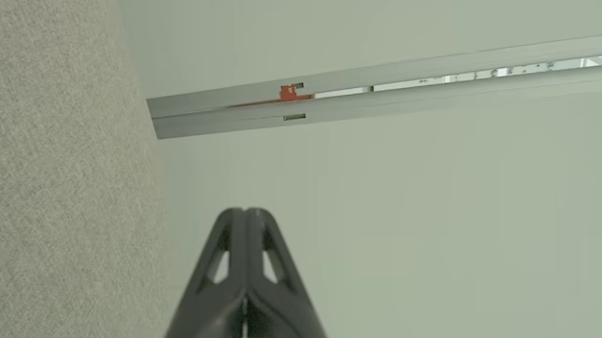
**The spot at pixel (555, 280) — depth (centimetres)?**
87.2 centimetres.

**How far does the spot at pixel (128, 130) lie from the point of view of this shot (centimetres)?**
35.7 centimetres.

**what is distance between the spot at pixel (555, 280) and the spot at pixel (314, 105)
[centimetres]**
53.2 centimetres.

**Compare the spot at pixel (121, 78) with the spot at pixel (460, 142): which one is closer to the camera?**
The spot at pixel (121, 78).

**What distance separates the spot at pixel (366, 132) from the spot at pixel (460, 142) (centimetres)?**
14.2 centimetres.

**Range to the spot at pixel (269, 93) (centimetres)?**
73.0 centimetres.

